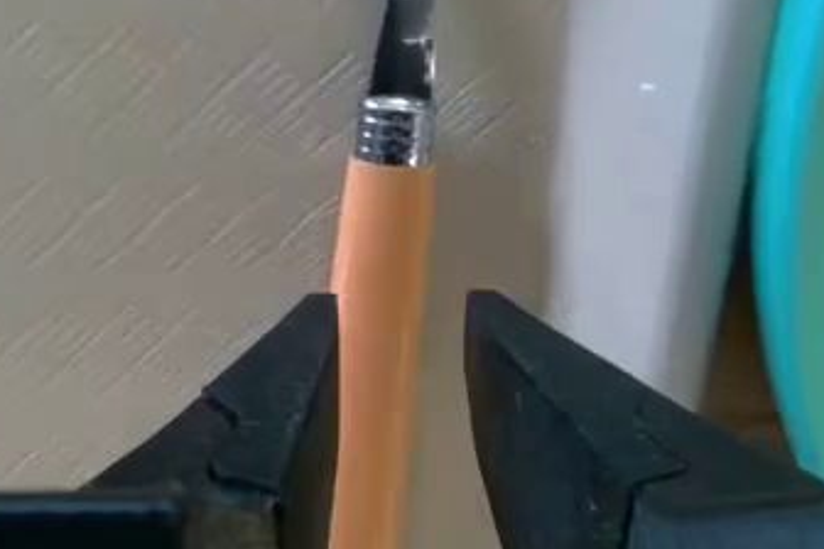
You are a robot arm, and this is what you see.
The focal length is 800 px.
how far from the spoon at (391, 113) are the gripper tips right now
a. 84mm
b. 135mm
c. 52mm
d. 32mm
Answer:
d.
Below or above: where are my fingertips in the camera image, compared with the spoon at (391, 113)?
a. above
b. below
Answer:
b.
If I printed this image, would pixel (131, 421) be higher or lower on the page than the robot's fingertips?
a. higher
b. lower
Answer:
b.
